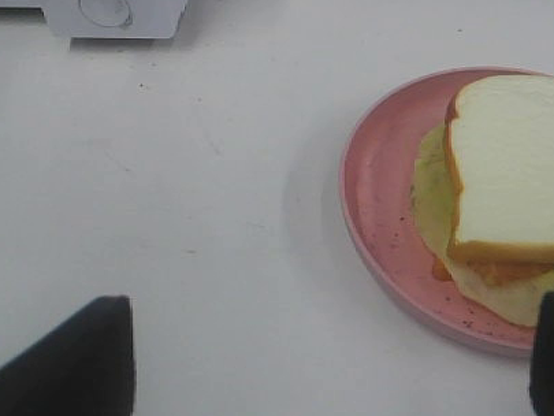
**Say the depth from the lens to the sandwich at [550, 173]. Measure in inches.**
14.9

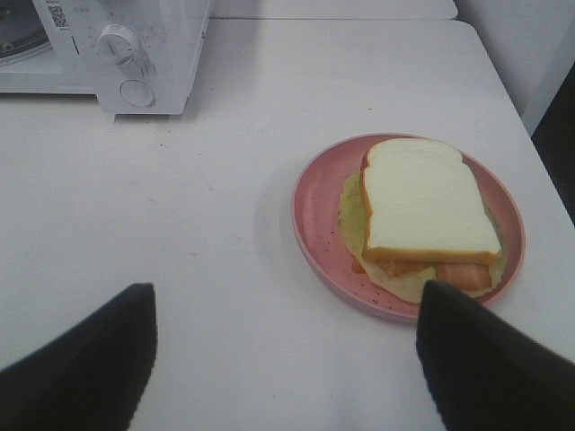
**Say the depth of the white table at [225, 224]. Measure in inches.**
17.2

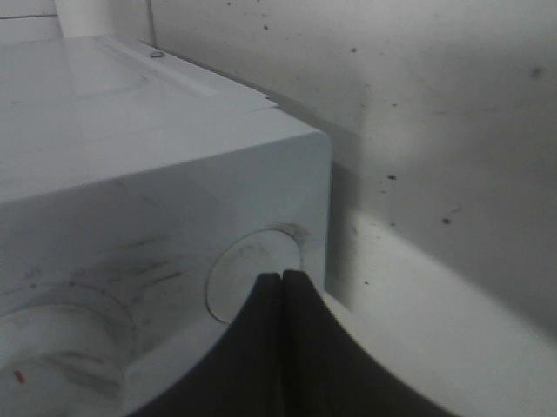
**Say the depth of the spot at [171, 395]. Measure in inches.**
2.5

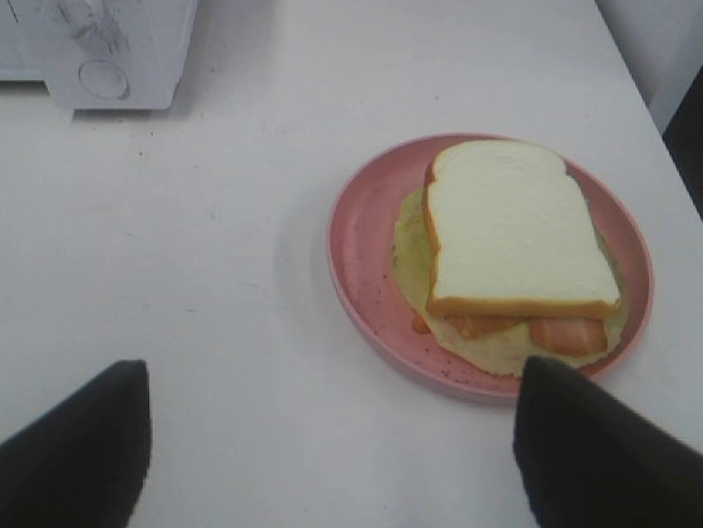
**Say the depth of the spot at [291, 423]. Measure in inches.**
14.4

